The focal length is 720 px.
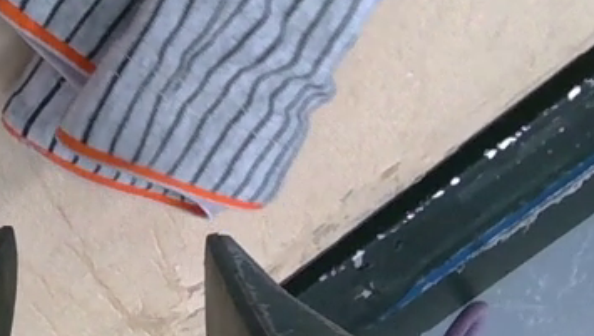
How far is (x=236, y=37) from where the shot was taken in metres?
0.165

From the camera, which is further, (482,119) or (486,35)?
(482,119)

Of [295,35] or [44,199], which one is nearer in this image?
[295,35]

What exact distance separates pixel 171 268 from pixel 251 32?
12.7 cm

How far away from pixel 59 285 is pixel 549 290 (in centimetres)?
31.1

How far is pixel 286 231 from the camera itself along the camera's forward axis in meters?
0.289

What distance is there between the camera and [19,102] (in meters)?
0.169

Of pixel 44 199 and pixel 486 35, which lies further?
pixel 486 35

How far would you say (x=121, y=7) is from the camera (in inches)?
6.12

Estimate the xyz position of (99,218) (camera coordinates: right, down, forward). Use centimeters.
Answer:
(-6.4, 1.6, 22.7)

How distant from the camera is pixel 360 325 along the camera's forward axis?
0.370 metres

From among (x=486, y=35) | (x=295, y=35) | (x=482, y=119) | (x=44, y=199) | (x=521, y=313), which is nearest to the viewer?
(x=295, y=35)

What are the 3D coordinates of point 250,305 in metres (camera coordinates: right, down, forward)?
(-0.007, 0.019, 0.102)

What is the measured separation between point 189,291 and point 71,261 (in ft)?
0.207

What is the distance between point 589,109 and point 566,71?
3.0 cm

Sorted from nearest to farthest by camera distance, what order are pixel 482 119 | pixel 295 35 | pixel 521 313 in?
1. pixel 295 35
2. pixel 482 119
3. pixel 521 313

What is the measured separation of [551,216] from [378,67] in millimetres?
175

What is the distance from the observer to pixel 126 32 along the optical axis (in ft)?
0.505

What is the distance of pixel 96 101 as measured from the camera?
153 millimetres

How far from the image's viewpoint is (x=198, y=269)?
0.909 ft

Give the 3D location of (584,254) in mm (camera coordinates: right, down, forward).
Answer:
(155, 47, 446)

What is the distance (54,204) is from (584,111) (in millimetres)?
232

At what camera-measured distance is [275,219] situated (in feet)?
0.919
